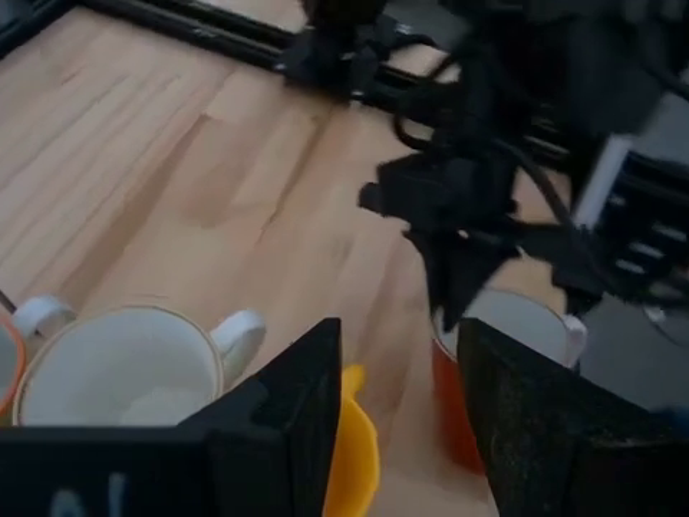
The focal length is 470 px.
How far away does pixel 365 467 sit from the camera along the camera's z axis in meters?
0.254

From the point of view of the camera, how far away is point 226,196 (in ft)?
1.693

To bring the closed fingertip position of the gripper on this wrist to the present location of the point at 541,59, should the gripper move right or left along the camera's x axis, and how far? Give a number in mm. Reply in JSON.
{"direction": "right", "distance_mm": 98}

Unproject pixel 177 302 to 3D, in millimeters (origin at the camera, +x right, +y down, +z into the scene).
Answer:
(-154, 41, 437)

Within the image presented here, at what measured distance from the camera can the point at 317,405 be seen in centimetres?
7.6

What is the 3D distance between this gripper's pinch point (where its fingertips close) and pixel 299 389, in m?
0.044

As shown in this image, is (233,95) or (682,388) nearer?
(233,95)

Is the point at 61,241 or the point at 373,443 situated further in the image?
the point at 61,241

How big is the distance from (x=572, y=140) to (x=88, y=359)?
2.053 ft

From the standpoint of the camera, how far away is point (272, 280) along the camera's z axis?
466 millimetres

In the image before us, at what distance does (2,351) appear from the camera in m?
0.254

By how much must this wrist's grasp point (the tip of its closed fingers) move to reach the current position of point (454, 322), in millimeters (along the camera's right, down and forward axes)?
(66, 27, 229)

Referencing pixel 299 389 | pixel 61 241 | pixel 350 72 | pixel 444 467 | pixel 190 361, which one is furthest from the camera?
pixel 350 72

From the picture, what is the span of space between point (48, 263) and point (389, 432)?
347 millimetres

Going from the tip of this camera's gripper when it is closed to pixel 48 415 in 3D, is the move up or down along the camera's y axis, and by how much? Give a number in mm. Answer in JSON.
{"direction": "down", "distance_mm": 55}

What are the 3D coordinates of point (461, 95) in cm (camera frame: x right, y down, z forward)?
(8.1, -11.2, 31.6)

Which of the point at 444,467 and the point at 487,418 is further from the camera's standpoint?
the point at 444,467

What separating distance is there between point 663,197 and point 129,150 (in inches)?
27.08

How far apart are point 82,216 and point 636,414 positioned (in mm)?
512

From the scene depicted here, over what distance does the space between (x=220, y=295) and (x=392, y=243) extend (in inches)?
7.55

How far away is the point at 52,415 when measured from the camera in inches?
8.91

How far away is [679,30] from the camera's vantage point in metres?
0.445

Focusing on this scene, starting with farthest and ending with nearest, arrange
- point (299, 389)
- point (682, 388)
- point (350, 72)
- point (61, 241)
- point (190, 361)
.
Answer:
point (682, 388)
point (350, 72)
point (61, 241)
point (190, 361)
point (299, 389)

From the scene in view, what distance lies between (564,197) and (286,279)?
38.4cm

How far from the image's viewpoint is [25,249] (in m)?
0.442

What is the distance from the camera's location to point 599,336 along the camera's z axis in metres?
1.483

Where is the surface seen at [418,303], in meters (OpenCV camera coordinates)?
(0.077, 0.047, 0.478)
